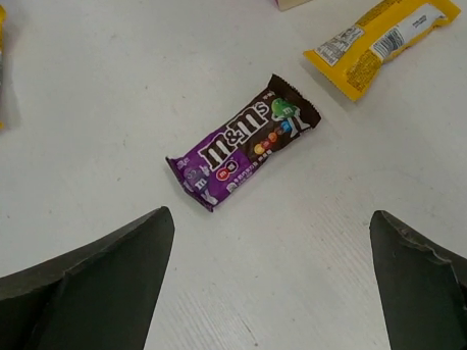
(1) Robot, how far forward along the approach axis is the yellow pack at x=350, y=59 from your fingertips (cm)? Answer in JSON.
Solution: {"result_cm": 22}
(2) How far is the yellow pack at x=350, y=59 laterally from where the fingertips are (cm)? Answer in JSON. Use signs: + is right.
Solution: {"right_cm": 6}
